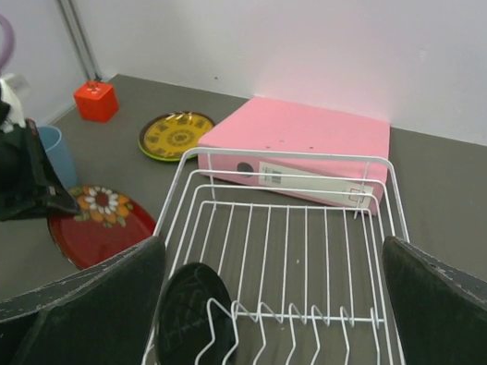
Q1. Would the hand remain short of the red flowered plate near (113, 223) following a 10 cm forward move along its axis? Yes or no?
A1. yes

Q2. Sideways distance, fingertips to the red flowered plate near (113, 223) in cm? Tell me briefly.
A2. About 23.2 cm left.

